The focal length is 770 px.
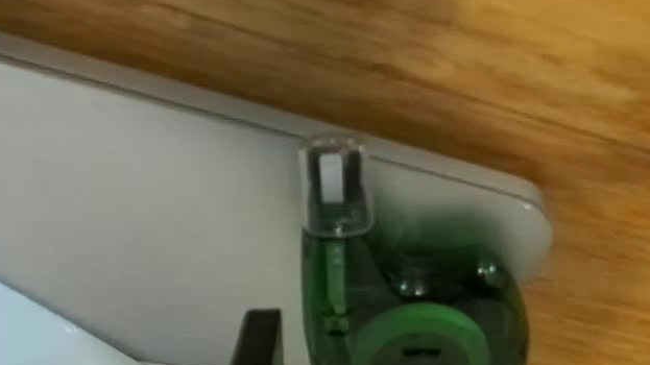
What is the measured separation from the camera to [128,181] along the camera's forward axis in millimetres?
169

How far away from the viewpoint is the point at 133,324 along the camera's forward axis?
199mm

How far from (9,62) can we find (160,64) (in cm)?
2.9

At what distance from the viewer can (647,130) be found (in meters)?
0.167

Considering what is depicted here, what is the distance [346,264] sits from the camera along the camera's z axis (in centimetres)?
15.3

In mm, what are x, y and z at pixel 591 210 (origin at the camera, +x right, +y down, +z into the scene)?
(64, 7, 183)

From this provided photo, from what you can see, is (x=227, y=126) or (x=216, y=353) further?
(x=216, y=353)

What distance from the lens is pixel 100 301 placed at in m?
0.194

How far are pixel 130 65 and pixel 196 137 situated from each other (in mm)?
22

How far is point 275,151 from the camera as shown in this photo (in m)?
0.162

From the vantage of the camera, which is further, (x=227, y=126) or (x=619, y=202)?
(x=619, y=202)

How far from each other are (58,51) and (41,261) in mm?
55

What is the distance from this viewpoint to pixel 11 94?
0.515 feet

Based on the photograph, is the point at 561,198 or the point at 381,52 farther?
the point at 561,198

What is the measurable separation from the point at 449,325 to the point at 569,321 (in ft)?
0.230

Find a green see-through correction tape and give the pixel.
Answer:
(419, 361)

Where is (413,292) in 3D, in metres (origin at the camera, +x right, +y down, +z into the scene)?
(0.018, 0.023, 0.157)

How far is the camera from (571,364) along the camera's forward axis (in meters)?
0.223
